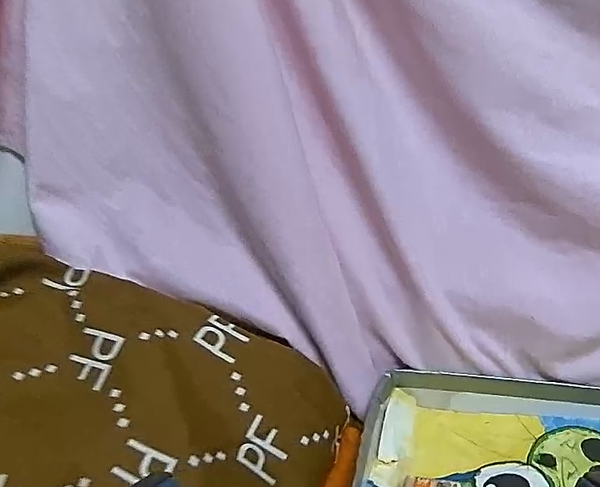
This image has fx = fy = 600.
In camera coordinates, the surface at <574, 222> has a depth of 15.1 in.
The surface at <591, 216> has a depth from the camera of 14.9 in.
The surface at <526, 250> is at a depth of 15.7 in.
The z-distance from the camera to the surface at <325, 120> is 15.8 in.
